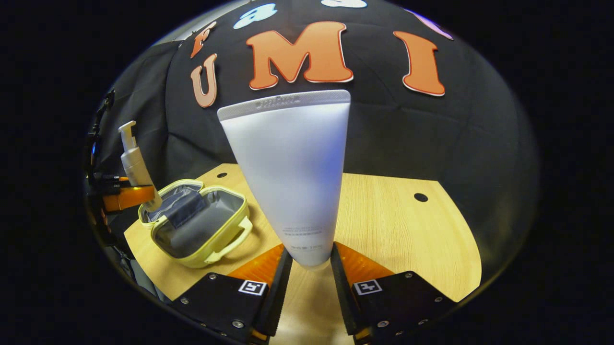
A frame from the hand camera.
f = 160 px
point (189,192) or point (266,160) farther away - point (189,192)
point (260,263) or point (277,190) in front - point (277,190)
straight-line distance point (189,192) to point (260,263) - 55.4 cm
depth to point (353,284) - 6.6 cm
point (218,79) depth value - 42.9 cm
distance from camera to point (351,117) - 44.5 cm
